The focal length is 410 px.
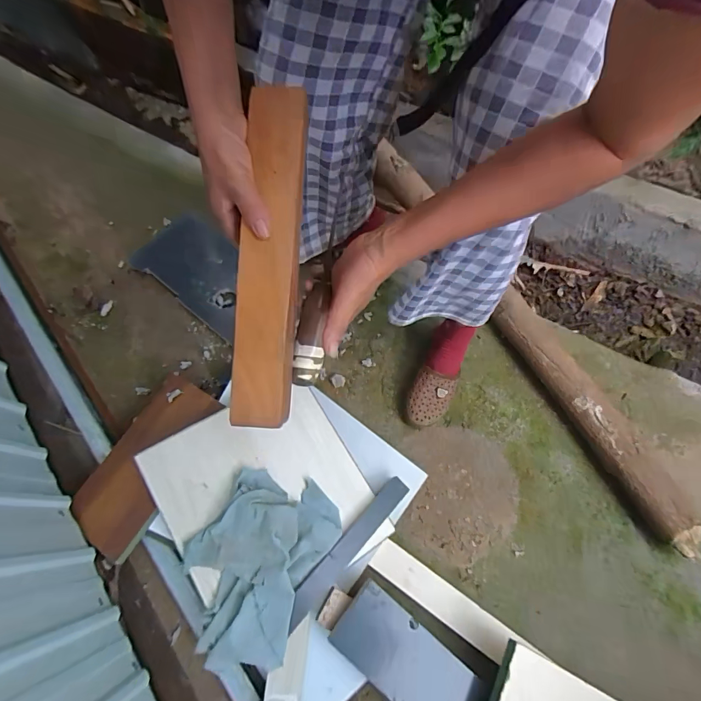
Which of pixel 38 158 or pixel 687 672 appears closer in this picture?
pixel 687 672

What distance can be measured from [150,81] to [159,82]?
8.1 centimetres

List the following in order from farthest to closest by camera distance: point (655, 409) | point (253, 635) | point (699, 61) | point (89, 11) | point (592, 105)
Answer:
1. point (89, 11)
2. point (655, 409)
3. point (253, 635)
4. point (592, 105)
5. point (699, 61)

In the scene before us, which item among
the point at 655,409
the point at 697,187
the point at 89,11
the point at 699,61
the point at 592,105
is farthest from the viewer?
the point at 89,11

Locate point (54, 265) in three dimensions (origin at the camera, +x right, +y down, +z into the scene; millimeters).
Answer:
(-665, -191, 924)

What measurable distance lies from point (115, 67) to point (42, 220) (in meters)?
0.84

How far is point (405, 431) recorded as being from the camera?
2.580 ft

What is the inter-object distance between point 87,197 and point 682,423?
1.42m

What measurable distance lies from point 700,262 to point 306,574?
1248 millimetres

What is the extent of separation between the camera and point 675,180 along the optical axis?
1.08m

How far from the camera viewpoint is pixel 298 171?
15.31 inches

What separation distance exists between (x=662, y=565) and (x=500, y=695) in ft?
1.25

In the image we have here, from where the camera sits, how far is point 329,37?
458 mm

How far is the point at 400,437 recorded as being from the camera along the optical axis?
78.0 centimetres

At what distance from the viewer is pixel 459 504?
2.412 ft

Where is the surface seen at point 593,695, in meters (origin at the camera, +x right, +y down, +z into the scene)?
(0.337, 0.478, 0.571)

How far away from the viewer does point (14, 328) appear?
0.85 meters

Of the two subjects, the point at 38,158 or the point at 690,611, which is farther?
the point at 38,158

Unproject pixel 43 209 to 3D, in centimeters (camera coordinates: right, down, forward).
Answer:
(-78.3, -35.9, 105.1)

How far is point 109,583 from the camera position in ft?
2.04

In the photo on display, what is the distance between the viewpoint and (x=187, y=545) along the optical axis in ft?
1.90

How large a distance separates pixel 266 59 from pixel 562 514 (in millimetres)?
835
